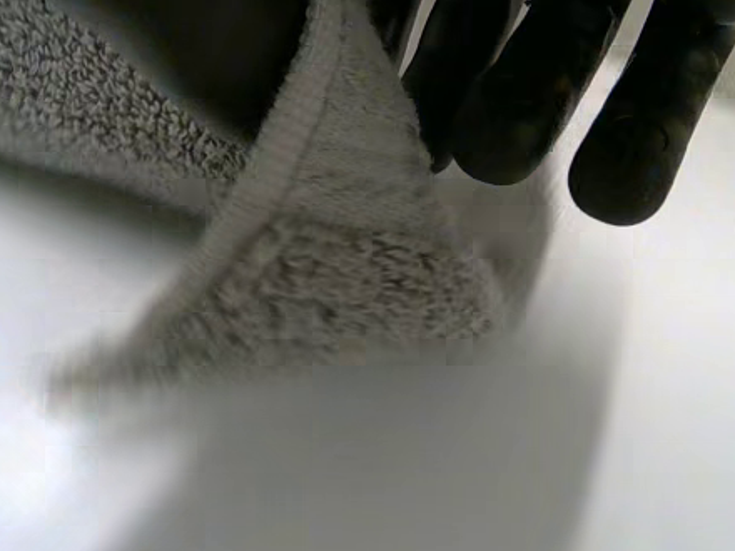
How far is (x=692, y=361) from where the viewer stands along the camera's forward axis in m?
0.299

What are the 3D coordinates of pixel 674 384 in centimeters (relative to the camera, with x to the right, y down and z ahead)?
(13.6, 4.9, 28.7)

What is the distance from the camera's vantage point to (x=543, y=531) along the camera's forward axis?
0.231 m

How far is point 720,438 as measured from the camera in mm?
273

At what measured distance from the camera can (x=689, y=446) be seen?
266 millimetres

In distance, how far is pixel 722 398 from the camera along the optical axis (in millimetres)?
288

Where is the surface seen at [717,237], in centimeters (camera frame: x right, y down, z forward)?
(20.7, -2.2, 37.4)

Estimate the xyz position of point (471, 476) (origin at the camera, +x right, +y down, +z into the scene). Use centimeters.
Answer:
(3.8, 7.2, 23.9)

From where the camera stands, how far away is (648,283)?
1.082 feet

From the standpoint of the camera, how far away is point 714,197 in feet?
1.327

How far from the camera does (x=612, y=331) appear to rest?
0.301 meters

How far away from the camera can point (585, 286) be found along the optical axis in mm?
317
